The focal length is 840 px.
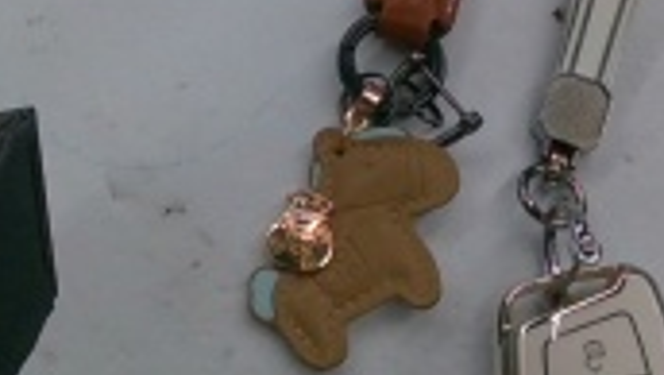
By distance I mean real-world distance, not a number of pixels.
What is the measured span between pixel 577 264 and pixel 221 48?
0.335ft

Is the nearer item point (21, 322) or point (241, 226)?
point (21, 322)

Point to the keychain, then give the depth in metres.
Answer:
[384,152], 0.197 metres

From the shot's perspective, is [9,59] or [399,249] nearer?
[399,249]

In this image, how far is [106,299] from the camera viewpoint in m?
0.19

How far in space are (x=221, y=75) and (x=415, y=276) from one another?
0.234 feet

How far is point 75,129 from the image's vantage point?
8.09 inches

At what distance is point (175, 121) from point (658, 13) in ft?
0.44

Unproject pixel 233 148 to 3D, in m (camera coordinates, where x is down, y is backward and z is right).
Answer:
(-0.010, -0.205, -0.024)

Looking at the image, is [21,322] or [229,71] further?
[229,71]

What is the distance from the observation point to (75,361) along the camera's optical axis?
18.4cm

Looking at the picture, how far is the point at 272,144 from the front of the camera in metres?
0.20

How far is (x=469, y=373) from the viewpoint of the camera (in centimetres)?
18.6

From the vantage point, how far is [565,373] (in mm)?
172

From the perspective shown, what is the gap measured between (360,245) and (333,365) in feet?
0.09

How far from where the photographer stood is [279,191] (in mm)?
201

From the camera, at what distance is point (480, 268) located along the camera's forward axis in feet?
0.64

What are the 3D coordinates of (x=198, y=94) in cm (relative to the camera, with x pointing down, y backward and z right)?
(-2.3, -21.0, -3.3)
